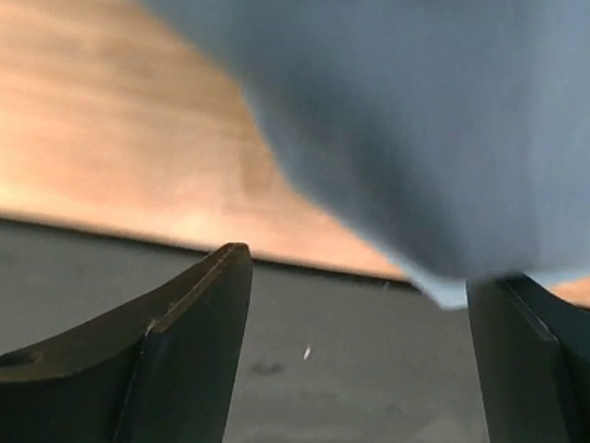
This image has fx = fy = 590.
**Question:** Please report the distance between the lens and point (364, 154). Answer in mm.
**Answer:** About 143 millimeters.

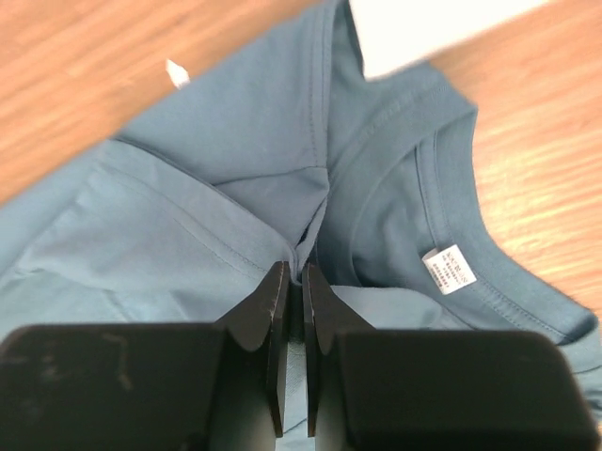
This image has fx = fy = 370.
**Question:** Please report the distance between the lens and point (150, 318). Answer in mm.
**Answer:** About 221 millimeters.

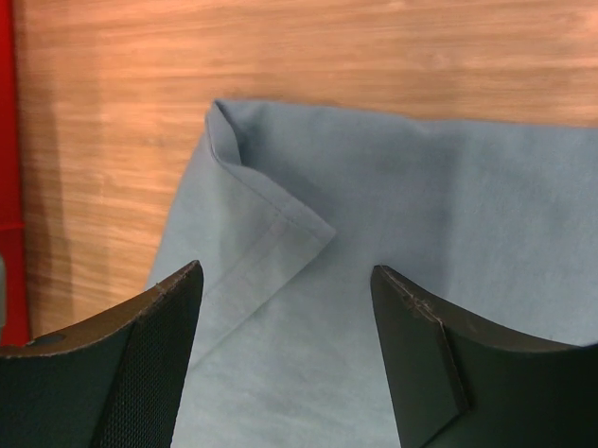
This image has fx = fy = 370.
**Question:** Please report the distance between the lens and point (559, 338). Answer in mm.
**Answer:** About 131 millimeters.

